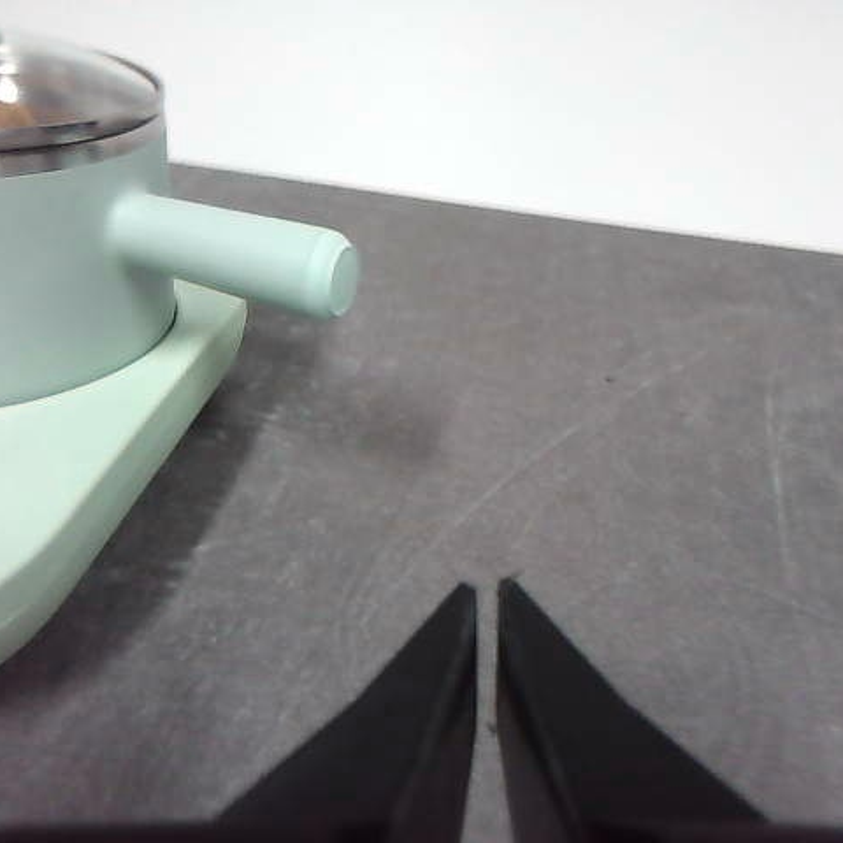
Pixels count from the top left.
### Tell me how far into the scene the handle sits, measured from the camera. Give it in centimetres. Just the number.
26.8

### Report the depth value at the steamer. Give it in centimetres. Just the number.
25.6

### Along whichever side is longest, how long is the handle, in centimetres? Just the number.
8.7

